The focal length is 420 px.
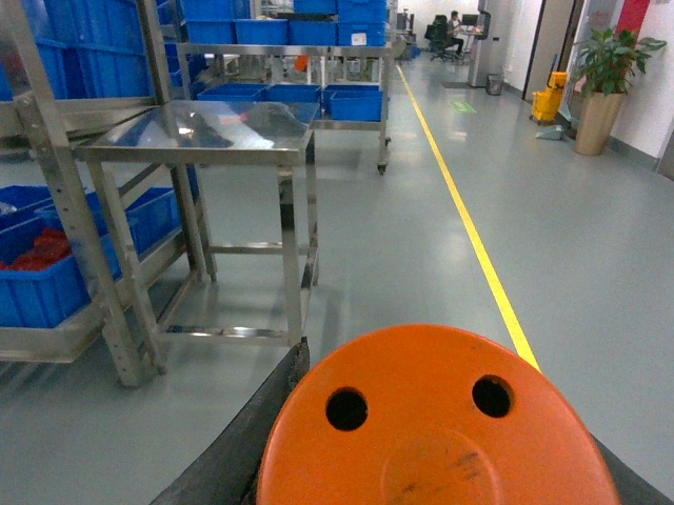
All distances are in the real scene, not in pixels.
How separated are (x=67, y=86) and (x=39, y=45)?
141mm

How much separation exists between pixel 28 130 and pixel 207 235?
922 mm

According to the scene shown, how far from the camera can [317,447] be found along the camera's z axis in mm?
73

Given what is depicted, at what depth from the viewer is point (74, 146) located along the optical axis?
1084 millimetres

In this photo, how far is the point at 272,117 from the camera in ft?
4.409

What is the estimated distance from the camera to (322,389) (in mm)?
74

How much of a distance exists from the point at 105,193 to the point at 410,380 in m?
1.204

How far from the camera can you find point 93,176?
1058mm

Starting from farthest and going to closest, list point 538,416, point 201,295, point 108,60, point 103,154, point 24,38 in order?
point 201,295 → point 108,60 → point 103,154 → point 24,38 → point 538,416

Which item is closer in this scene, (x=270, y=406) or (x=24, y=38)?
(x=270, y=406)

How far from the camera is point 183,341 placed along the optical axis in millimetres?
1353

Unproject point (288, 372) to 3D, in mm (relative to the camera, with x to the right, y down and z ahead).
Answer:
(-11, 22, 84)

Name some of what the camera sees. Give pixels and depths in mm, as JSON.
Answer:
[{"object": "orange cap", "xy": [437, 426], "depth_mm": 73}]

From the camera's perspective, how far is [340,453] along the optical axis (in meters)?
0.073

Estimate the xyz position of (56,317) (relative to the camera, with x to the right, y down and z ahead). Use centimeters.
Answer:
(-75.3, 14.4, 110.3)

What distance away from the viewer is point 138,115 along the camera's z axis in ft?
4.457

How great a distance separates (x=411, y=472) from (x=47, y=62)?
4.650 ft

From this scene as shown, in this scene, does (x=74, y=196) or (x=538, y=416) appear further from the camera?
(x=74, y=196)
